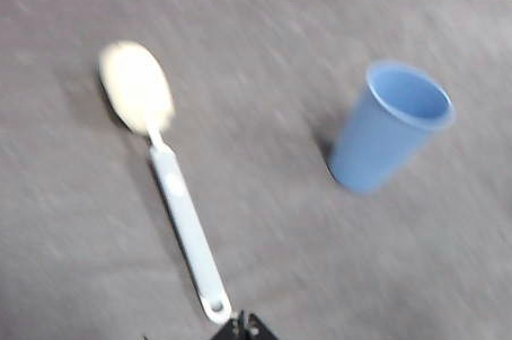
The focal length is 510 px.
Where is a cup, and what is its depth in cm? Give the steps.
Position in the image: (387, 137)
Edges: (358, 99), (410, 156)
Size in pixels = √((410 - 358)² + (156 - 99)²) = 77 px
Physical size ≈ 7.0 cm
Distance = focal length × physical size / size in pixels = 510 × 7.0 / 77 = 46.4 cm
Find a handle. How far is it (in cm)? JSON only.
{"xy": [204, 271], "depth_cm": 38.9}
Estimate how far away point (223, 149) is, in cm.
49.2
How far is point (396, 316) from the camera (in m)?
0.43
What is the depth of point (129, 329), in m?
0.36
